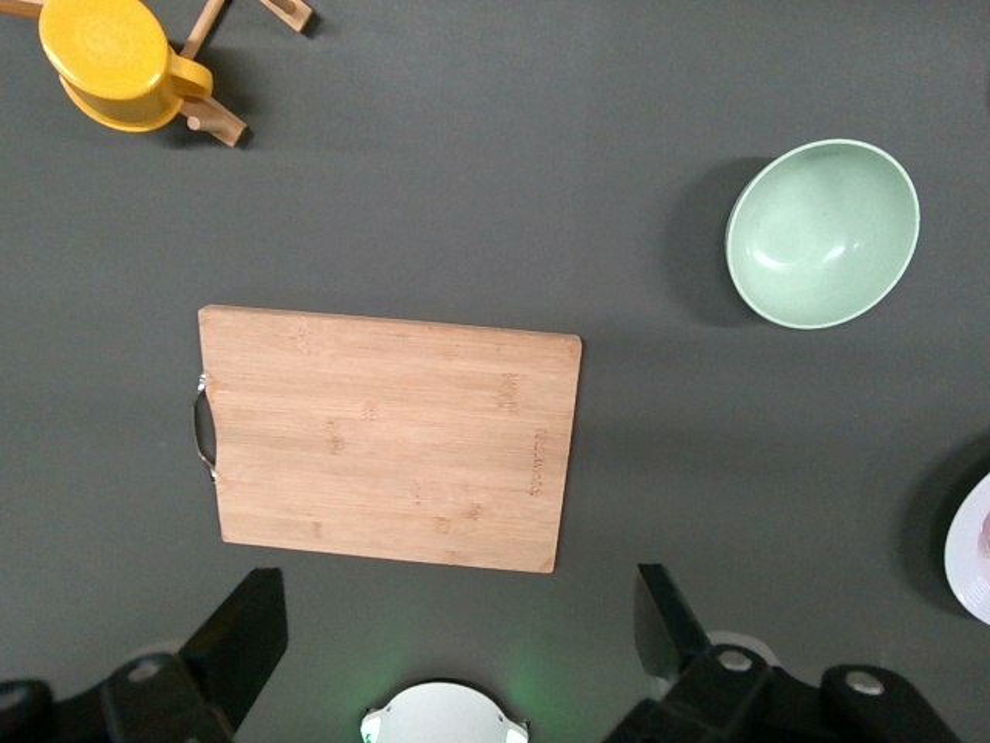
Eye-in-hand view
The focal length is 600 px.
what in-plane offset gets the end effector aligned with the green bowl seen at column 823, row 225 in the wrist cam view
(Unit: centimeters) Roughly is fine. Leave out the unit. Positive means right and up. (+26, +15)
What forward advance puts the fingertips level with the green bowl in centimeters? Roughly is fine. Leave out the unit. 31
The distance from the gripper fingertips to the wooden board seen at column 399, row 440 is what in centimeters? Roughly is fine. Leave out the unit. 39
